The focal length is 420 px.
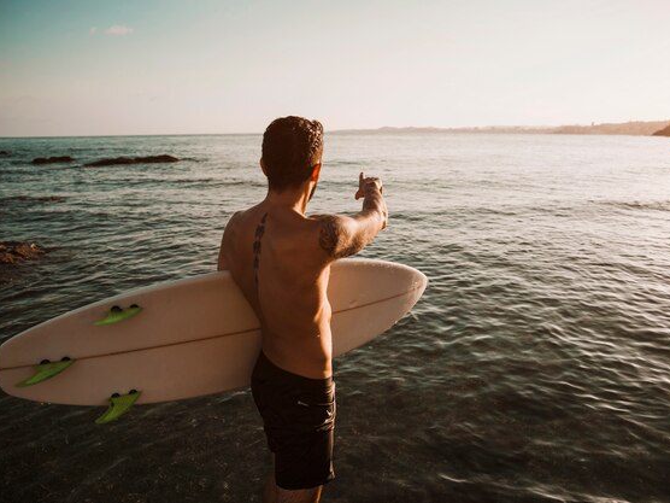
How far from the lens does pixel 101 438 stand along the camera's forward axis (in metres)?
5.26

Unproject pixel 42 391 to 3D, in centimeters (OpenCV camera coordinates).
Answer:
(-259, 124, 385)

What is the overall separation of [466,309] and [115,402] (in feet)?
22.6

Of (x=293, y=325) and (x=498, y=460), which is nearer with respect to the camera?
(x=293, y=325)

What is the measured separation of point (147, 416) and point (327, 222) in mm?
4722

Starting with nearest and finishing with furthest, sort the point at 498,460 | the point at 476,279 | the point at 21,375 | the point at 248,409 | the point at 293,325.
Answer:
1. the point at 293,325
2. the point at 21,375
3. the point at 498,460
4. the point at 248,409
5. the point at 476,279

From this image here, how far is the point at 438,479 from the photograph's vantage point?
4.38m

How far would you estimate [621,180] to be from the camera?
34.8 meters

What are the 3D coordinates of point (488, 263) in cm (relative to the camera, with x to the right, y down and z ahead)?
(451, 35, 1220)

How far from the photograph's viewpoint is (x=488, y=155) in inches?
2861

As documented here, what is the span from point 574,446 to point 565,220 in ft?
54.0

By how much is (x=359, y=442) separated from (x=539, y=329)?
14.8 ft

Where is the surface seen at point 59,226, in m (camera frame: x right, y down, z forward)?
(-11.51, -1.06, 18.12)

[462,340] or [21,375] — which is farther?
[462,340]

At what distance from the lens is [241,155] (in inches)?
3153

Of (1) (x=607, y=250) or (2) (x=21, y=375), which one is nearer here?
(2) (x=21, y=375)

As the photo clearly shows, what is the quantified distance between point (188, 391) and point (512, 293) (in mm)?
7894

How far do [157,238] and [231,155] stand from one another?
224ft

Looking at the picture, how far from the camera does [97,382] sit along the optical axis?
12.7 feet

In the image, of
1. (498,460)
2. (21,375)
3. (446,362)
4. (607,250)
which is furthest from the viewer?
(607,250)

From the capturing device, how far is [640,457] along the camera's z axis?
15.0ft

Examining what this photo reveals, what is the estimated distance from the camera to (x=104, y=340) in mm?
3858

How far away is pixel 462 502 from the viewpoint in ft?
13.4
